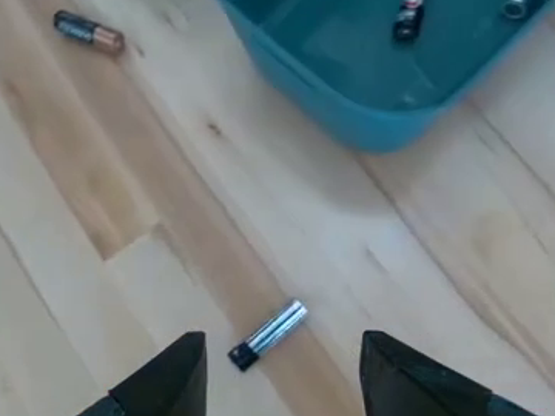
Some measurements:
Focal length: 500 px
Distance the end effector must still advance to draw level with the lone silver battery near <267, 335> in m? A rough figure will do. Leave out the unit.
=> 0.15
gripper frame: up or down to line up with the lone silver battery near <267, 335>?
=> down
